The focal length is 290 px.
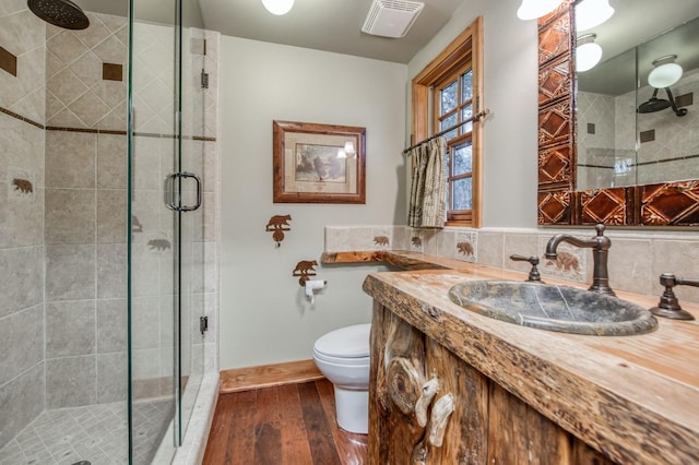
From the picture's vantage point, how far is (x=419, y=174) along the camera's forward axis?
194cm

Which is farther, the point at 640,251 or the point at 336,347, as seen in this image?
the point at 336,347

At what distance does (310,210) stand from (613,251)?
5.32ft

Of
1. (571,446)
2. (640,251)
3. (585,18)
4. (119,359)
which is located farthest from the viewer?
(119,359)

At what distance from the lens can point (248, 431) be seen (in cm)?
151

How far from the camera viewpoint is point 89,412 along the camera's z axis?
61.3 inches

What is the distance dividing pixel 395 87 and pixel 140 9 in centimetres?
165

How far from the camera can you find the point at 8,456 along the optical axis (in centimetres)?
126

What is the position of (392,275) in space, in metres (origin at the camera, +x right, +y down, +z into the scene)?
(0.16, 0.16, 1.07)

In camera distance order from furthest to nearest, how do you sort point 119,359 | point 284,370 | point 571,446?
point 284,370
point 119,359
point 571,446

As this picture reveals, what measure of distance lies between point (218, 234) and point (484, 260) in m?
1.60

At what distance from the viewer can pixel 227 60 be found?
1924 millimetres

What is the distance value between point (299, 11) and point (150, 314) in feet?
5.84

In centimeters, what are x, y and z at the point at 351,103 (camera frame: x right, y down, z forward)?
(1, -96, 216)

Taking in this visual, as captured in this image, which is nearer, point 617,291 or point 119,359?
point 617,291

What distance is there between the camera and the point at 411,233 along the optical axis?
7.28ft

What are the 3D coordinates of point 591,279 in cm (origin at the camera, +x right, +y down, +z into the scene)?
(83, 16, 100)

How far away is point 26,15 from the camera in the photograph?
1.38 meters

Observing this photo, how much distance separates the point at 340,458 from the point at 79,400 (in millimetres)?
1465

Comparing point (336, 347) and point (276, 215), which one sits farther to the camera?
point (276, 215)

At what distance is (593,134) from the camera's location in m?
1.00

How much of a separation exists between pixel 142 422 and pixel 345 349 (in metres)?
0.85

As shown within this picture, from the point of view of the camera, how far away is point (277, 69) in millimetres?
2014
